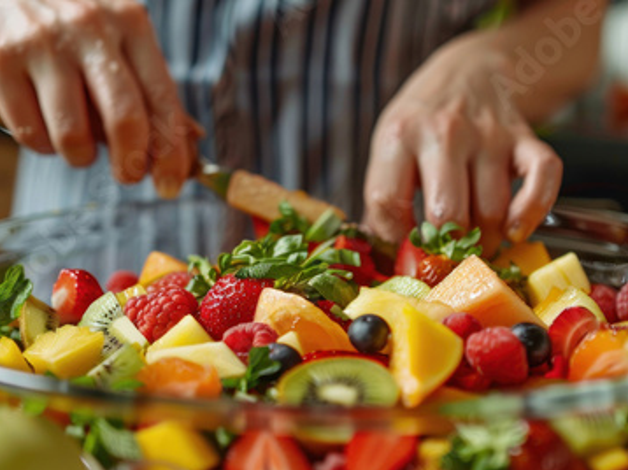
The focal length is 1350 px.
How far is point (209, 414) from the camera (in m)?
0.42
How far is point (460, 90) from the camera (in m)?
0.75
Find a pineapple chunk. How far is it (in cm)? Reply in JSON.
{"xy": [206, 356], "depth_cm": 50.5}
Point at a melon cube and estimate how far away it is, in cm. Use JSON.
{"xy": [481, 295], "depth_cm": 55.9}
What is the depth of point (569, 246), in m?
0.70
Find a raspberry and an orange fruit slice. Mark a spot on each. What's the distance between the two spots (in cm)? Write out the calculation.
Raspberry: pixel (160, 311), depth ≈ 56.6 cm
Orange fruit slice: pixel (300, 321), depth ≈ 54.0 cm
Difference in the image plane ≈ 6.0 cm
Depth difference = 56.6 - 54.0 = 2.6 cm
Distance = √(difference in the image plane² + depth difference²) = √(6.0² + 2.6²) = 6.5 cm
